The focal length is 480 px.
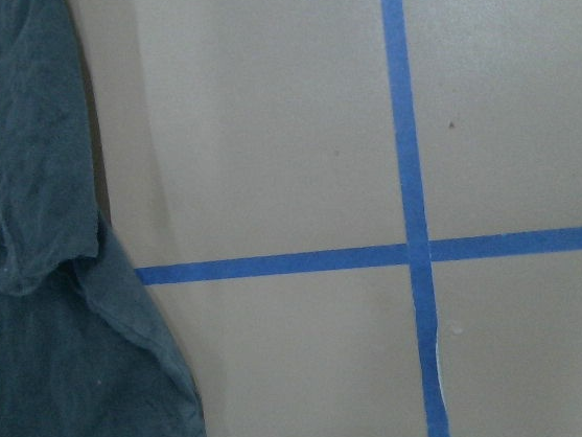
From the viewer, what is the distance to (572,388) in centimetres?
21.0

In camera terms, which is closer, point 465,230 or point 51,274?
point 465,230

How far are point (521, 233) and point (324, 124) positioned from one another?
4.08 inches

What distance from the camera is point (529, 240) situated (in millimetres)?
215

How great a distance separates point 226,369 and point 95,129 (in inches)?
5.92

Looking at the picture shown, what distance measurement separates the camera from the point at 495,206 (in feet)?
0.72

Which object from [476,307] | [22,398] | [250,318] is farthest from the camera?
[22,398]

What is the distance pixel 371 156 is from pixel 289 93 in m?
0.05

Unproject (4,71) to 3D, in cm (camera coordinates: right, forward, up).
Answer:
(-16.7, 27.7, 8.5)

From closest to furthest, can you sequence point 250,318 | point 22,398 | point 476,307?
point 476,307, point 250,318, point 22,398

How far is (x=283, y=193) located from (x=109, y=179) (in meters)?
0.10

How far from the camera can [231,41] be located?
252mm

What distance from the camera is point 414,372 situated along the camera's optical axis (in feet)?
0.74

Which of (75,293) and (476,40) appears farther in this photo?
(75,293)

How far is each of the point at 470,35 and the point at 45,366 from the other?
0.28m

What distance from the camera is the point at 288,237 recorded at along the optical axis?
0.794 ft

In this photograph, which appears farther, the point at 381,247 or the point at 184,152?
the point at 184,152

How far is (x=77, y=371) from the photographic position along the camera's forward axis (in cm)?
26.3

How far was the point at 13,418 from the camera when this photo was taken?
0.898 ft

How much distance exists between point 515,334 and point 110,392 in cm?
20.4

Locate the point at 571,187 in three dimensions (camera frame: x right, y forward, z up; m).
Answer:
(0.122, 0.211, 0.013)

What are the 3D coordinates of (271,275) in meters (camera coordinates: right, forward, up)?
(-0.010, 0.244, -0.029)

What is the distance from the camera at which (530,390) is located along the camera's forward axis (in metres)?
0.21
